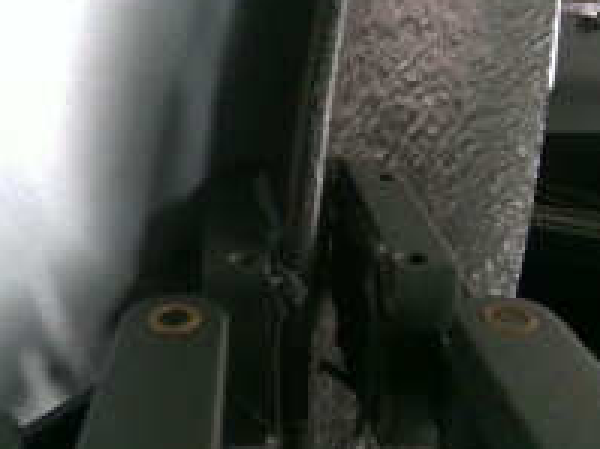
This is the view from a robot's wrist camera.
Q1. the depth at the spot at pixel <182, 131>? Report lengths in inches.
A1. It's 3.6 inches away.

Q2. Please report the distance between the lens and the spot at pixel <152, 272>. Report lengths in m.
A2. That's 0.079 meters.

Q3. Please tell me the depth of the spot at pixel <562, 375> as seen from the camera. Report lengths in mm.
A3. Approximately 65 millimeters.

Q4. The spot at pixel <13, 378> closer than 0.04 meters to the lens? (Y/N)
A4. N

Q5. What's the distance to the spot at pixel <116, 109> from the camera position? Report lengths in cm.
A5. Close to 7.8 centimeters.

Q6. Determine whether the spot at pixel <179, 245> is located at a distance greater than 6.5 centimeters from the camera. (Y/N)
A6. Y

